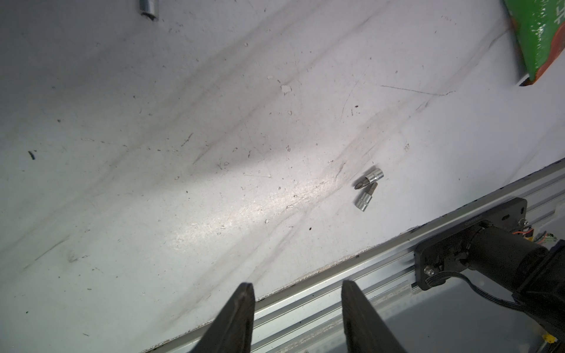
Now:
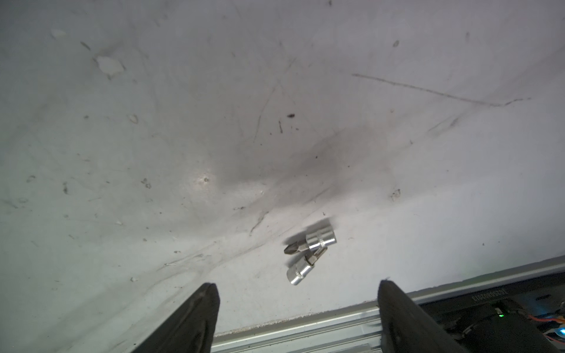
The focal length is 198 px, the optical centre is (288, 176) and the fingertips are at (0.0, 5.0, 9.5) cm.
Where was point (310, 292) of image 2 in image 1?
[367, 226]
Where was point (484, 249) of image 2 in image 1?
[460, 184]
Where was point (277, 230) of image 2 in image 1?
[349, 175]
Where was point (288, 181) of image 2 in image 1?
[355, 142]
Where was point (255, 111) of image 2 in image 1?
[341, 105]
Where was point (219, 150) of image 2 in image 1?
[324, 126]
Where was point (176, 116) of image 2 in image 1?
[308, 110]
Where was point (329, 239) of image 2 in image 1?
[380, 174]
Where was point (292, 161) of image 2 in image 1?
[357, 130]
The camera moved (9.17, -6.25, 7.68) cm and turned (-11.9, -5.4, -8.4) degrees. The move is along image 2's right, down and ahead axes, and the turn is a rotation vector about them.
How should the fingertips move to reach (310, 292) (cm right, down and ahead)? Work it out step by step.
In image 1: (367, 226)
Lens distortion: small
Corrected for the turn = (367, 226) rotated by (11.9, 5.4, 8.4) degrees = (381, 197)
Shift in y = 197 - 292 = -95 px
Pixels from centre = 197 - 176 = 21 px
Depth = (focal length * move down - pixels from centre * move ahead) / shift = (198 * (-6.25) - 21 * 7.68) / (-95) = (-1237.5 - 161.28) / (-95) = -1398.78 / (-95) = 14.7 cm
Right of the camera: about 1.6 cm
Down from the camera: about 8.1 cm
Offset = (right, down, depth) - fingertips = (1.6, 8.1, 14.7) - (0.0, 5.0, 9.5) = (1.6, 3.1, 5.2) cm
Between the fingers? no
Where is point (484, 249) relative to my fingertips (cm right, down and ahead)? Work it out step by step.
In image 1: (460, 184)
Lens distortion: small
Corrected for the turn = (460, 184) rotated by (11.9, 5.4, 8.4) degrees = (495, 171)
Shift in y = 171 - 249 = -78 px
Pixels from centre = 171 - 176 = -5 px
Depth = (focal length * move down - pixels from centre * move ahead) / shift = (198 * (-6.25) - (-5) * 7.68) / (-78) = (-1237.5 - (-38.4)) / (-78) = -1199.1 / (-78) = 15.4 cm
Right of the camera: about 15.3 cm
Down from the camera: about 5.4 cm
Offset = (right, down, depth) - fingertips = (15.3, 5.4, 15.4) - (0.0, 5.0, 9.5) = (15.3, 0.4, 5.9) cm
Between the fingers? no
